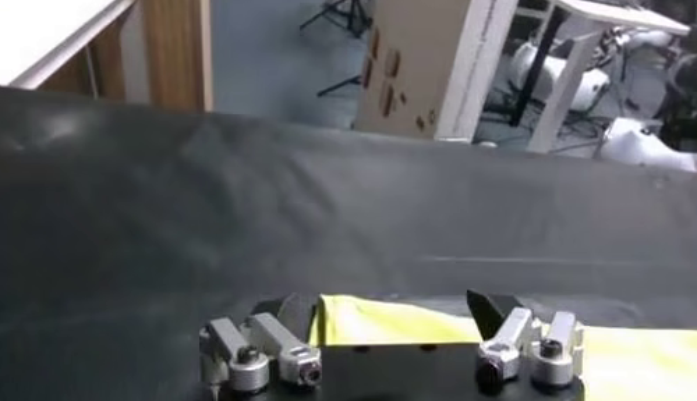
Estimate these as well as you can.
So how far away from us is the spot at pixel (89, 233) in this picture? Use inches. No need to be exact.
Roughly 11 in.
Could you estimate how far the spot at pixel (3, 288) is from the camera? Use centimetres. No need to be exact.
It's about 24 cm away.
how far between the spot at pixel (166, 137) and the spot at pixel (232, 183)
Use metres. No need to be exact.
approx 0.08 m
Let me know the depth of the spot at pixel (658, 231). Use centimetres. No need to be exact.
Maybe 38 cm.
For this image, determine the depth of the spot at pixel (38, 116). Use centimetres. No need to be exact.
The spot at pixel (38, 116) sits about 36 cm away.
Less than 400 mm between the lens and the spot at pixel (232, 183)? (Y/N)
Y
